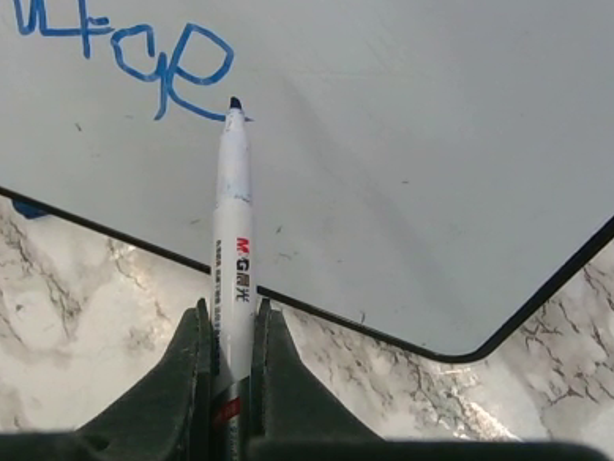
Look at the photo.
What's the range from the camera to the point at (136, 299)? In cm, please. 32
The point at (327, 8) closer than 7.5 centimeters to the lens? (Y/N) N
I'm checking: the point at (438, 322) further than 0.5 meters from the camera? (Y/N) N
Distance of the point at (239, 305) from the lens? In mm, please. 126
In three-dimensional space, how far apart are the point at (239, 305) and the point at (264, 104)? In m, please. 0.11
